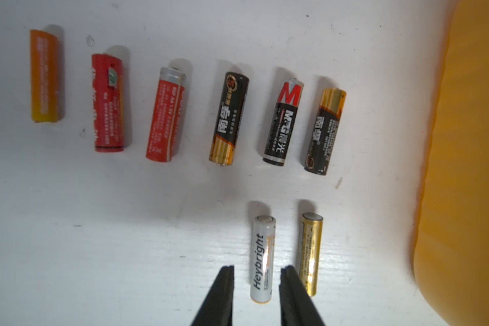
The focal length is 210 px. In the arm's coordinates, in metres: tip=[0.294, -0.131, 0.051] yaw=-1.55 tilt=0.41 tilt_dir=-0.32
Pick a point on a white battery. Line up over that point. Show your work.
White battery: pixel (263, 258)
Going straight down, the gripper lands at: (252, 241)
Error right in the image ~ 0.007 m
Error up in the image ~ -0.010 m
Image right, in the arm's axes = (cos(yaw), sin(yaw)) = (cos(-1.55), sin(-1.55)) = (0.021, -1.000)
Image up, in the arm's axes = (-sin(yaw), cos(yaw)) = (1.000, 0.021)
Move = error right * image right + error up * image up = 0.007 * (0.021, -1.000) + (-0.010) * (1.000, 0.021) = (-0.010, -0.007) m
Target = tip + move = (0.294, -0.131) + (-0.010, -0.007) = (0.284, -0.138) m
Length of the move = sqrt((-0.010)**2 + (-0.007)**2) = 0.012 m
Lined up to begin with (within 0.02 m)? 0.012 < 0.02, so yes
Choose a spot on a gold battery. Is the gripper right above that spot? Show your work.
Gold battery: pixel (310, 254)
Going straight down, the gripper lands at: (252, 241)
Error right in the image ~ 0.037 m
Error up in the image ~ -0.010 m
Image right, in the arm's axes = (cos(yaw), sin(yaw)) = (cos(-1.55), sin(-1.55)) = (0.021, -1.000)
Image up, in the arm's axes = (-sin(yaw), cos(yaw)) = (1.000, 0.021)
Move = error right * image right + error up * image up = 0.037 * (0.021, -1.000) + (-0.010) * (1.000, 0.021) = (-0.009, -0.037) m
Target = tip + move = (0.294, -0.131) + (-0.009, -0.037) = (0.285, -0.168) m
Length of the move = sqrt((-0.009)**2 + (-0.037)**2) = 0.038 m
Lined up (within 0.02 m)? 0.038 >= 0.02, so no
